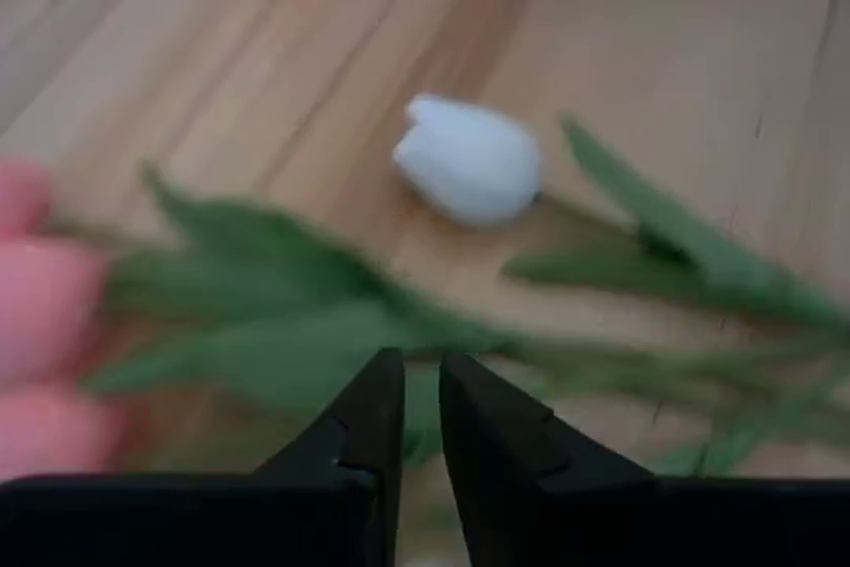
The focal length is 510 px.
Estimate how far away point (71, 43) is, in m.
0.20
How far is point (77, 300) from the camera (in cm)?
14.1
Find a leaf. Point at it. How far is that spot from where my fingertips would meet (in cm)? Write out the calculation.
Where the fingertips would meet: at (428, 377), depth ≈ 11.0 cm
Leaf: at (641, 274), depth ≈ 16.4 cm
Ahead = object depth - fingertip depth = 16.4 - 11.0 = 5.4 cm
Right of the fingertips ≈ 7.4 cm
Down from the fingertips ≈ -2.3 cm
Straight-line distance = √(ahead² + right² + down²) = √(5.4² + 7.4² + (-2.3)²) = 9.4 cm
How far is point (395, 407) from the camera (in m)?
0.08
